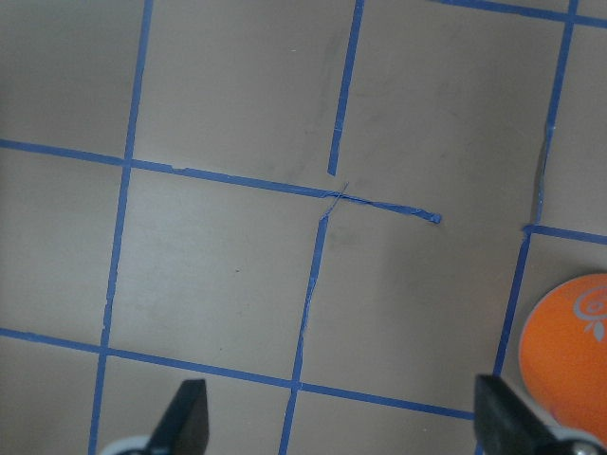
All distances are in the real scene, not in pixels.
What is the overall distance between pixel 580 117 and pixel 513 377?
31.4 cm

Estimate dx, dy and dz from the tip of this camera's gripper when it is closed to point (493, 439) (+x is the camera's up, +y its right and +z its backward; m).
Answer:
(-0.005, 0.044, 0.029)

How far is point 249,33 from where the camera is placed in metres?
0.508

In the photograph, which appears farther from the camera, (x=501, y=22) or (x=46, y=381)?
(x=46, y=381)

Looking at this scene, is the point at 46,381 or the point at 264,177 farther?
the point at 46,381

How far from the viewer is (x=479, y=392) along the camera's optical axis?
0.141 m

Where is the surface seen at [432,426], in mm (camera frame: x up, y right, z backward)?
(-242, 156, -539)

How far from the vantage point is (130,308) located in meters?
0.546

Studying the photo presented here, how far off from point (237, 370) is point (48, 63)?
0.435 m

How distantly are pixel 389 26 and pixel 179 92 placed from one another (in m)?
0.254

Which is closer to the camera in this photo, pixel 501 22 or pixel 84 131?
pixel 501 22

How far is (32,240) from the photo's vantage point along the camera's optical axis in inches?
21.45

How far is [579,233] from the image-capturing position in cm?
50.9

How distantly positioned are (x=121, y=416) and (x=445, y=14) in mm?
623

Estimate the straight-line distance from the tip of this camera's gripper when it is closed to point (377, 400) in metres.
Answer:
0.416

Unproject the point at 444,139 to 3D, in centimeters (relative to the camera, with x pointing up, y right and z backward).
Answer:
(10.3, 16.1, -50.7)

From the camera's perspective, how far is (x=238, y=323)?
21.26 inches

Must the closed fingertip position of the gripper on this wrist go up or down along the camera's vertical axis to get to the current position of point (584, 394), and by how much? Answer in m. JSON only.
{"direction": "down", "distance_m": 0.091}

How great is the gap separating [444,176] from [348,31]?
19.9 centimetres

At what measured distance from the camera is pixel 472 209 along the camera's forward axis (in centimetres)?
51.3

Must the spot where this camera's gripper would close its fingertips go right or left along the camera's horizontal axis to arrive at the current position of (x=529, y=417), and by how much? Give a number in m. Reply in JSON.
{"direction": "right", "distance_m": 0.048}

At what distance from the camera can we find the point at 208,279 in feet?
1.763

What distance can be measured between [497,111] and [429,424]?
0.382m

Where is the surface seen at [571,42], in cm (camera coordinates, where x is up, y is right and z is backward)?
(21.0, 29.9, -49.0)

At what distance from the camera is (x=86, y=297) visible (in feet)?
1.797
